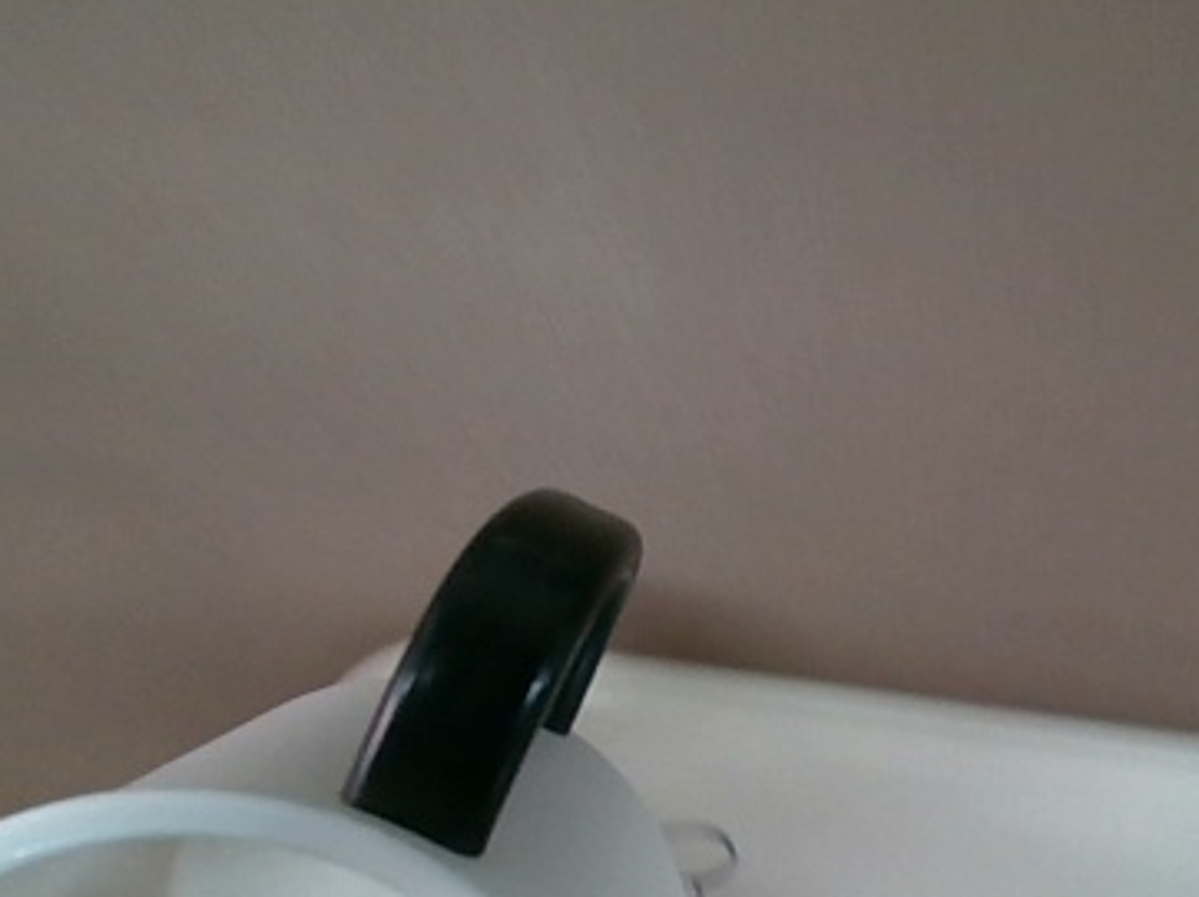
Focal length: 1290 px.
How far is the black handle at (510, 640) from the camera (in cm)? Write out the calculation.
True size: about 3.8 cm
Opposite edges: (419, 833), (576, 501)
Size in pixels = sqrt((576 - 419)^2 + (833 - 501)^2) = 367 px
Distance from the camera = focal length * true size / size in pixels = 1290 * 3.8 / 367 = 13.4 cm
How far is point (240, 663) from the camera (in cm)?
26.8
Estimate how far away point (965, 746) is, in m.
0.282
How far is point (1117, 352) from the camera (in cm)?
27.7
